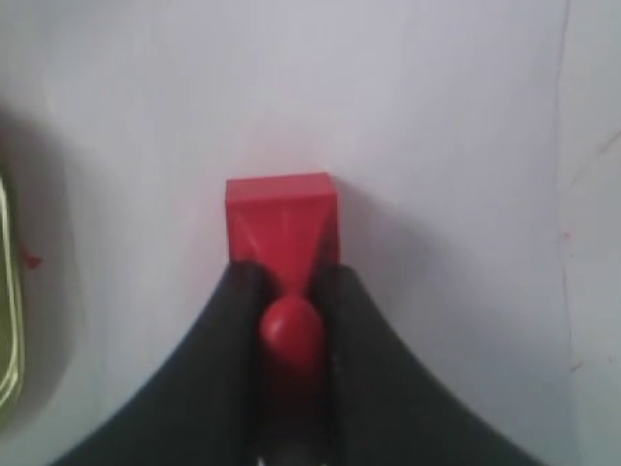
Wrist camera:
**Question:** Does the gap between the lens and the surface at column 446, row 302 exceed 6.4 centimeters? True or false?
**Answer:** true

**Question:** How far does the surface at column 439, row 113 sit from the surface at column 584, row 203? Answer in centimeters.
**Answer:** 3.3 centimeters

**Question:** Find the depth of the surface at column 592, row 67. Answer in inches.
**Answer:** 4.7 inches

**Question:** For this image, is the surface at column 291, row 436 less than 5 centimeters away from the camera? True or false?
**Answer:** false

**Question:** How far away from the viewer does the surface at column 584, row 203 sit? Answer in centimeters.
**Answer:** 12.9 centimeters

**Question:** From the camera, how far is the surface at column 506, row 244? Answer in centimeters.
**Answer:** 13.0 centimeters

